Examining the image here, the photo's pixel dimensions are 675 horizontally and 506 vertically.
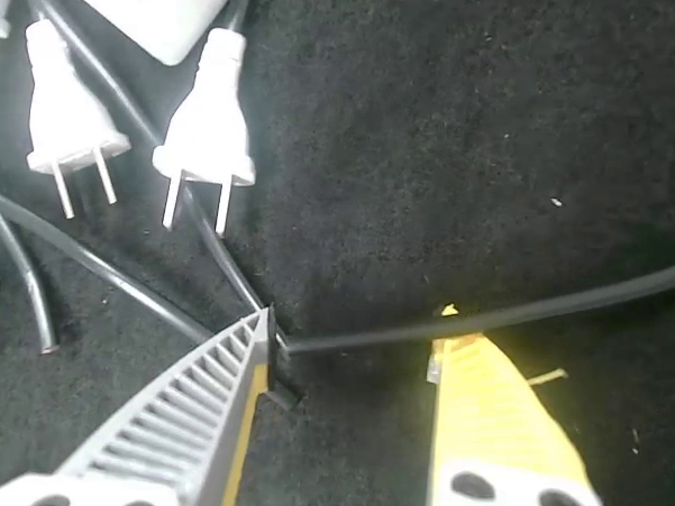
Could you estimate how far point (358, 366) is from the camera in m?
0.131

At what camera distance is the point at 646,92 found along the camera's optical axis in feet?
0.396

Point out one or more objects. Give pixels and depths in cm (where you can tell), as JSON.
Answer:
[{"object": "thin black cable", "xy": [538, 307]}, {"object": "white outlet socket", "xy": [169, 15], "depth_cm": 11.9}]

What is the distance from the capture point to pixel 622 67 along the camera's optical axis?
12.2cm

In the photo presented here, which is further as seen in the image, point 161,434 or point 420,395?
point 420,395

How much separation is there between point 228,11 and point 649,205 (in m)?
0.111

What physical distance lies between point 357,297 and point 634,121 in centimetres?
7.7

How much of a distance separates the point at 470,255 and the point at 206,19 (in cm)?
8.7

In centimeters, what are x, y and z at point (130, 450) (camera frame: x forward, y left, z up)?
(7.6, 3.1, -2.9)

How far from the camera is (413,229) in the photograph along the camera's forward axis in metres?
0.128

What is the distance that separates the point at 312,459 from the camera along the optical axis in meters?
0.132

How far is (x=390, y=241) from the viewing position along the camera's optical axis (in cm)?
12.9

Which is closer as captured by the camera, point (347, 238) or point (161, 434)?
point (161, 434)

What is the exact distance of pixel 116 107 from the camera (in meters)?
0.137

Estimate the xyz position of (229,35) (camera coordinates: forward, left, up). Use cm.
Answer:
(12.7, 2.7, 5.4)

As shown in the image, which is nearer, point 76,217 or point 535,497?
point 535,497

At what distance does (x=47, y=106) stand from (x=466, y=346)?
0.119 m

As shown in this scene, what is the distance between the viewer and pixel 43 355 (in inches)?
5.80
